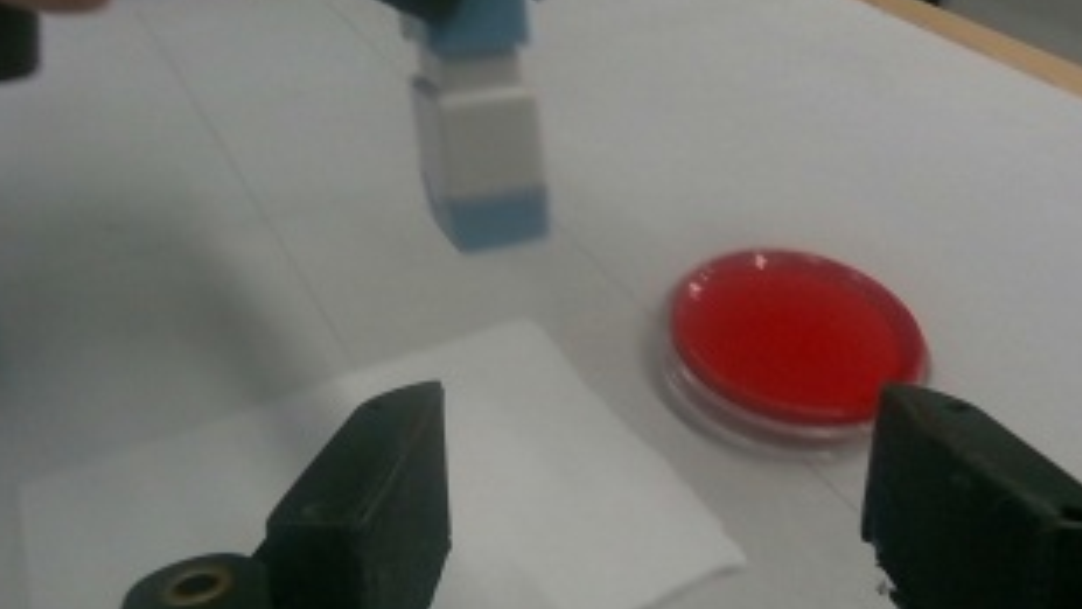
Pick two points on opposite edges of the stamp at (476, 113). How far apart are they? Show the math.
Real size ≈ 1.9 cm
Edges: (413, 119), (535, 108)
Size in pixels = √((535 - 413)² + (119 - 108)²) = 122 px
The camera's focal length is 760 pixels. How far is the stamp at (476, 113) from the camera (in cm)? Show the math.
Distance = focal length · real size / size in pixels = 760 · 1.9 / 122 = 11.8 cm
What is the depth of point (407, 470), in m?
0.078
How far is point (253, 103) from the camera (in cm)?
33.8
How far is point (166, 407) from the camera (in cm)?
21.1
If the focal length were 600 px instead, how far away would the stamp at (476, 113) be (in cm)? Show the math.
Distance = focal length · real size / size in pixels = 600 · 1.9 / 122 = 9.3 cm
